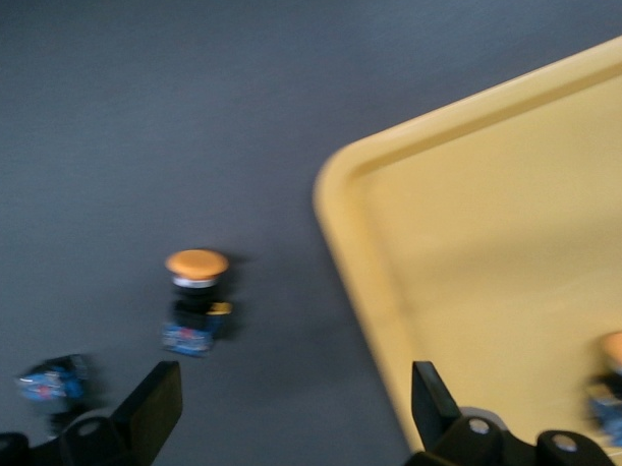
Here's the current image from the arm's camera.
What is the depth value of the surface at (348, 60)? No need to be exact. Reply in plain English. -> About 266 mm from the camera.
What is the depth value of the surface at (268, 382)? No need to be exact. Reply in plain English. -> About 336 mm from the camera.
What is the depth value of the surface at (562, 408)? No need to be exact. Reply in plain English. -> About 310 mm from the camera.
What is the depth value of the surface at (389, 13)? No need to be exact. Reply in plain English. -> About 256 mm from the camera.
What is the depth value of the surface at (574, 83)? No need to be exact. Reply in plain English. -> About 236 mm from the camera.
What is the depth value of the surface at (100, 310)? No need to be exact. Reply in plain English. -> About 337 mm from the camera.
Estimate depth: the surface at (494, 313). No need to be exact. Reply in plain English. -> Roughly 296 mm.
Checking: how far is the surface at (389, 13) from the surface at (494, 313)? No need to be exact. Reply in plain English. -> I'd say 226 mm.
